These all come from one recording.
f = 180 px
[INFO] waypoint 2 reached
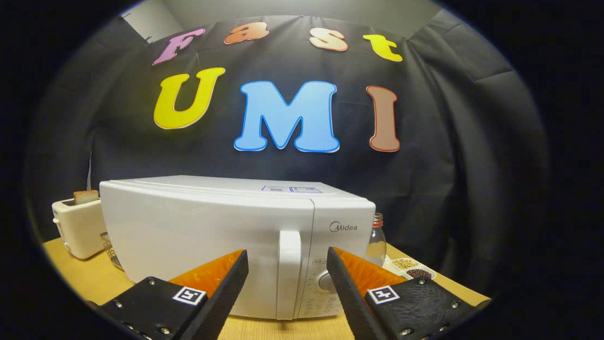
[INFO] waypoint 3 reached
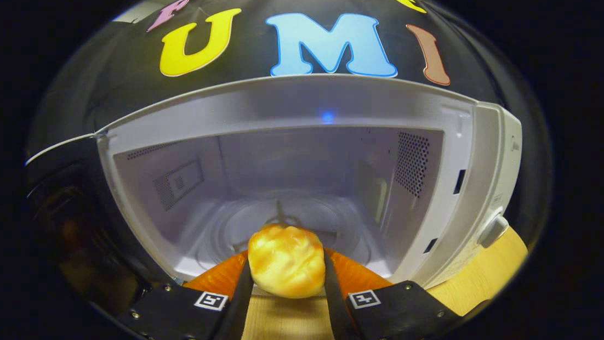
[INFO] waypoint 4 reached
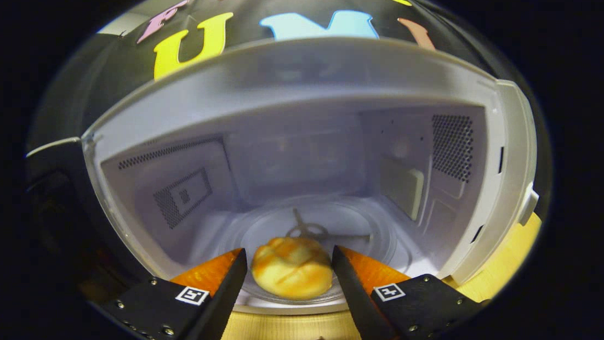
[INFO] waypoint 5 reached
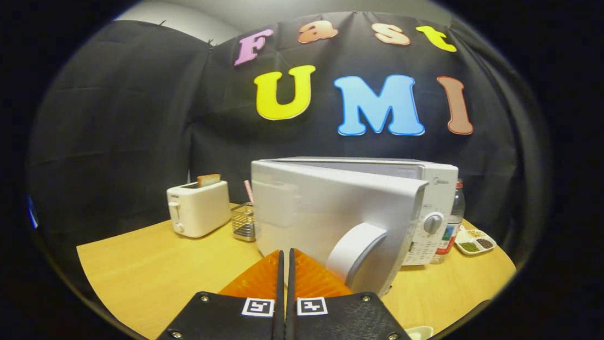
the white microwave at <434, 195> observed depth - 24.2 cm
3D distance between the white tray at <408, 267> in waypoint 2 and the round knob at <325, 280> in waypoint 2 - 32.3 cm
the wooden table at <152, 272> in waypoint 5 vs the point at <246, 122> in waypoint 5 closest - the wooden table at <152, 272> in waypoint 5
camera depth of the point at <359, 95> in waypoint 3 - 8.4 cm
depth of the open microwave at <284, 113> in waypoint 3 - 8.9 cm
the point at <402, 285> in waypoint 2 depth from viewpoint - 6.6 cm
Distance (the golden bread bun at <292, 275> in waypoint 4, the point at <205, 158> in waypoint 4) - 21.8 cm
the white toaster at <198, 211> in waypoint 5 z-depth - 44.3 cm
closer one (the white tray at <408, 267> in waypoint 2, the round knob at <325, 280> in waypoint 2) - the round knob
